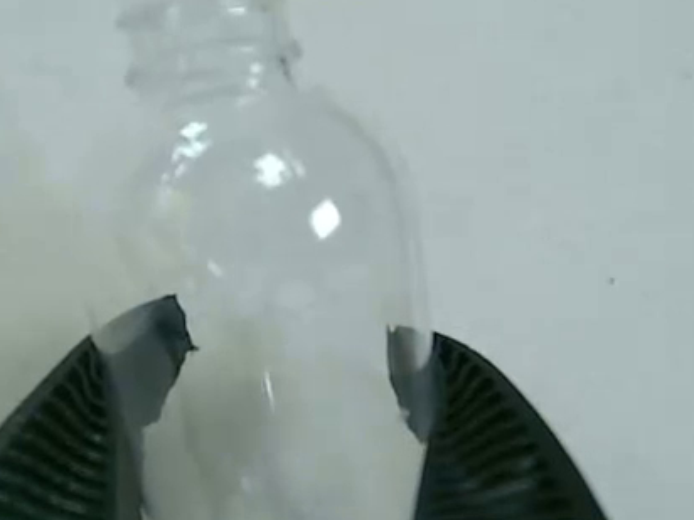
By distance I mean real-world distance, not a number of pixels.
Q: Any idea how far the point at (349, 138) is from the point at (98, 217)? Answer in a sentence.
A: The estimated distance from the point at (98, 217) to the point at (349, 138) is 5.3 centimetres.
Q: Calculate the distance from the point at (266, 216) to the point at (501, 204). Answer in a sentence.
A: From the point at (266, 216) to the point at (501, 204) it is 5.9 centimetres.
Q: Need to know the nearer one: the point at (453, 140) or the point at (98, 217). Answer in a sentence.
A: Of the point at (453, 140) and the point at (98, 217), the camera is closer to the point at (98, 217).
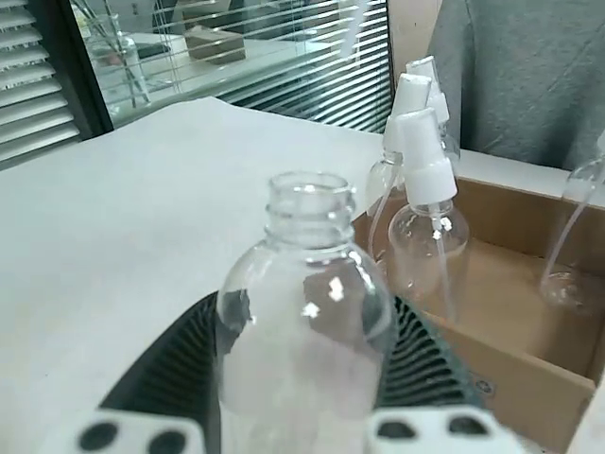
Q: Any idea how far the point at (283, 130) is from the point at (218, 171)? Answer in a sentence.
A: The estimated distance from the point at (218, 171) to the point at (283, 130) is 14.9 centimetres.
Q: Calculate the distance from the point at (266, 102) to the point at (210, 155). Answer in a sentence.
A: From the point at (266, 102) to the point at (210, 155) it is 53.6 centimetres.
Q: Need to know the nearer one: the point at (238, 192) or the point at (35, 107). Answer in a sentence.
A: Of the point at (238, 192) and the point at (35, 107), the camera is closer to the point at (238, 192).
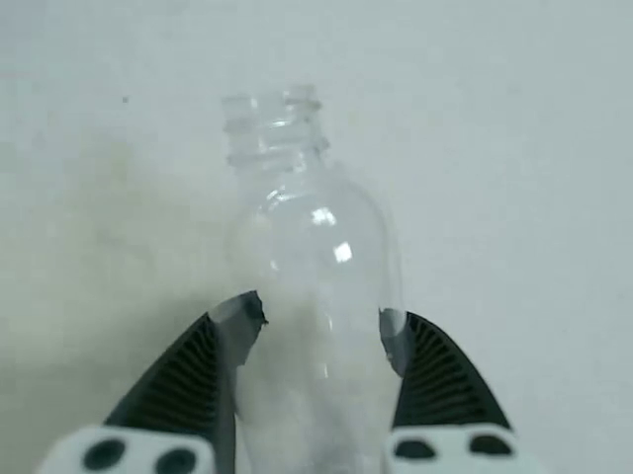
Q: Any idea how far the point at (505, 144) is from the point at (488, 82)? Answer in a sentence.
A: The estimated distance from the point at (488, 82) to the point at (505, 144) is 2.7 centimetres.
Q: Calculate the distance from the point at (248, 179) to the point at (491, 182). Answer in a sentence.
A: From the point at (248, 179) to the point at (491, 182) it is 9.8 centimetres.
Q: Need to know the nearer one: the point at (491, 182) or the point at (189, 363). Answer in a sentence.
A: Of the point at (491, 182) and the point at (189, 363), the camera is closer to the point at (189, 363).
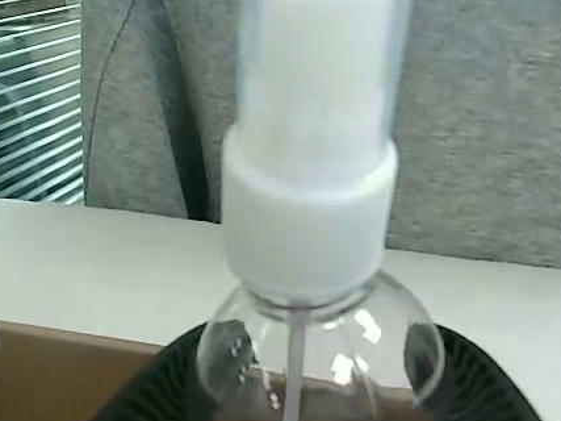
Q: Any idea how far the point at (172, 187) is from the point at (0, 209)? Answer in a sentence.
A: The estimated distance from the point at (0, 209) to the point at (172, 187) is 10.7 centimetres.
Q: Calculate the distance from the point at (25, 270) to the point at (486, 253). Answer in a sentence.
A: From the point at (25, 270) to the point at (486, 253) it is 25.2 centimetres.
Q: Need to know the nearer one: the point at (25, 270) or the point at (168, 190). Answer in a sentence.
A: Of the point at (25, 270) and the point at (168, 190), the camera is closer to the point at (25, 270).
